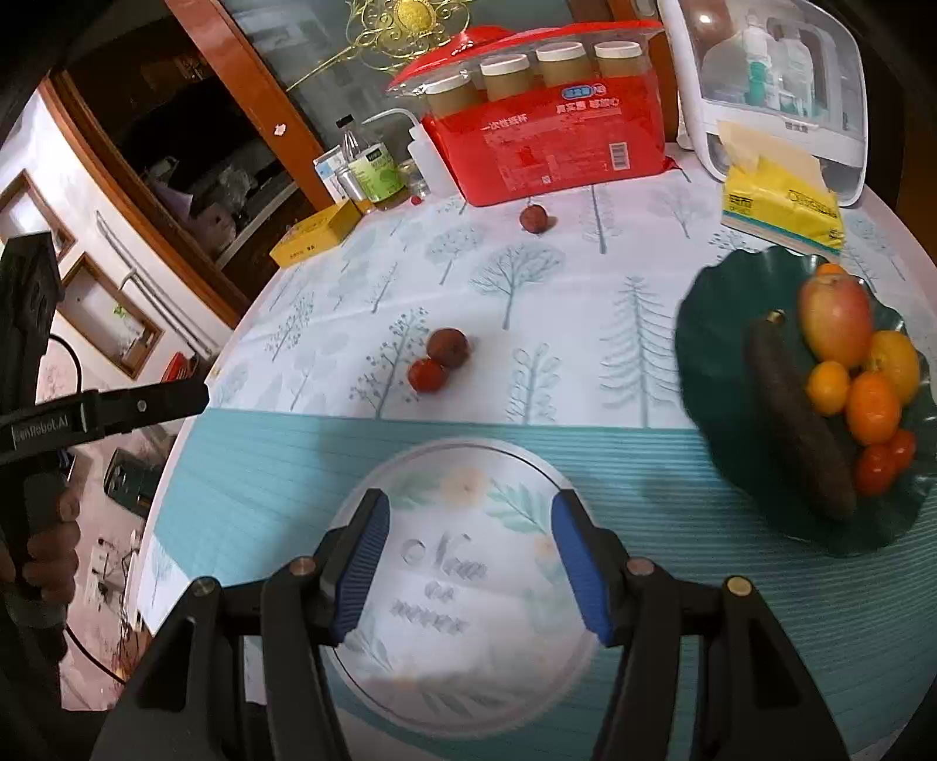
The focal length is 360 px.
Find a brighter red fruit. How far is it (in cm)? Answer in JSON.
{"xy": [428, 375], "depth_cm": 27.2}
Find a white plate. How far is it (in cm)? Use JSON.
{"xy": [469, 586], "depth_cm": 19.5}
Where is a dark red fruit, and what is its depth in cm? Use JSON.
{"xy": [448, 347], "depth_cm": 27.1}
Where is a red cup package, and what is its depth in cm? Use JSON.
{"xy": [544, 147], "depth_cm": 33.6}
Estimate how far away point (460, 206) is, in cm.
46.2
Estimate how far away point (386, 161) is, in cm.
50.0
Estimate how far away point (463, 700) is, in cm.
15.4
